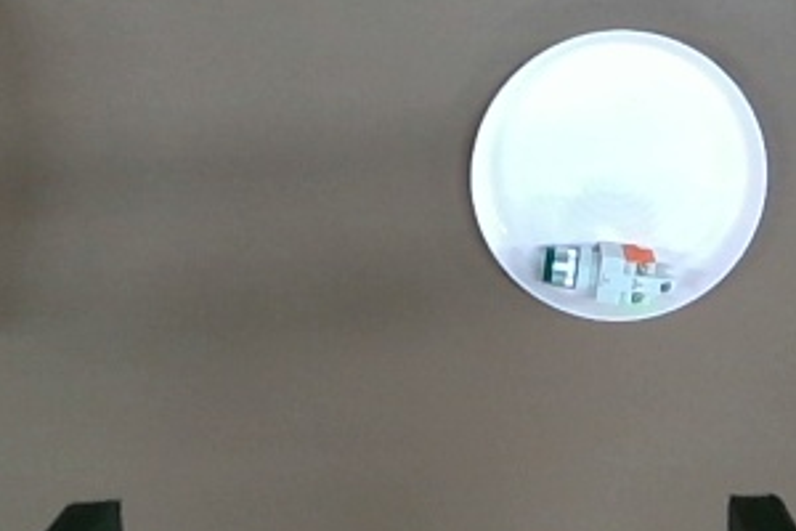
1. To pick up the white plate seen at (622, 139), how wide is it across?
18.4 centimeters
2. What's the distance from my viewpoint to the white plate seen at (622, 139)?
65.6 centimeters
